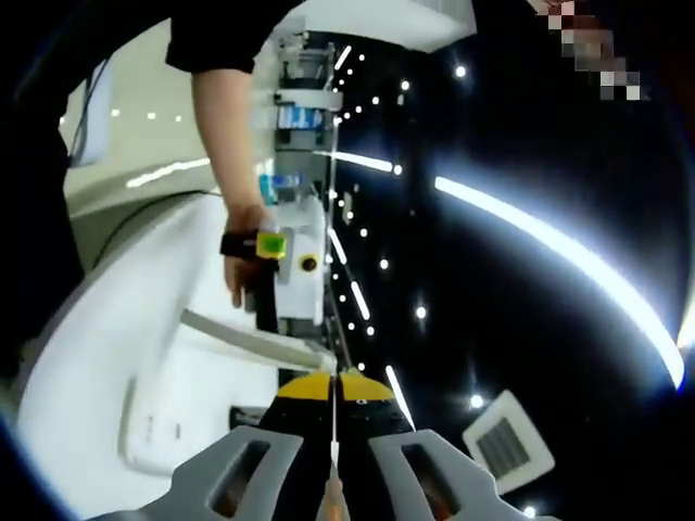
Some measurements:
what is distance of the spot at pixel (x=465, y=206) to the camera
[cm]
around 240.8 cm

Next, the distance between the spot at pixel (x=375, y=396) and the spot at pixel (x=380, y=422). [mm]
around 16 mm

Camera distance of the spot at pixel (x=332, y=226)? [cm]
around 676.0 cm

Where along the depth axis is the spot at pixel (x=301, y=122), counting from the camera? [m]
around 5.293 m

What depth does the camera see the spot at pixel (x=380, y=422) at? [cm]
around 6.1 cm

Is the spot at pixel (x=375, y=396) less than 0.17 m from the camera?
yes

